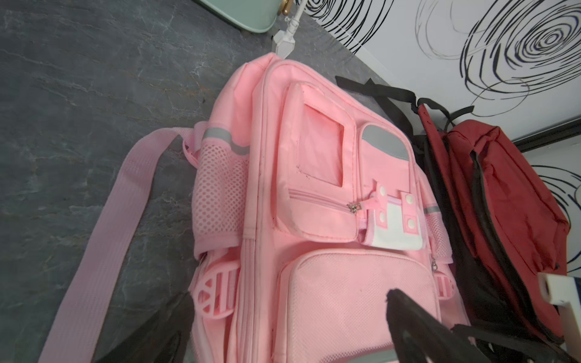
(1) Should the end effector go left or right so it's aligned with the pink backpack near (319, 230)?
Solution: right
(2) Is my hand nearer to the pink strap near (73, 335) or to the black zipper near (479, 192)?
Solution: pink strap
(3) How far ahead of the fingertips, along the approach axis, is the pink backpack? Report lengths in inches. Number only.
Solution: 3.6
